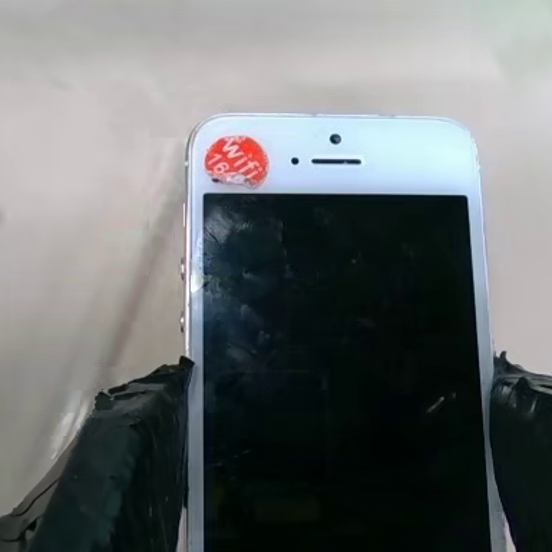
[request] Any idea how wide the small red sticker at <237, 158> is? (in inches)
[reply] Something like 0.5in.
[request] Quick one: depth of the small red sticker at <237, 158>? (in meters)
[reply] That's 0.106m.
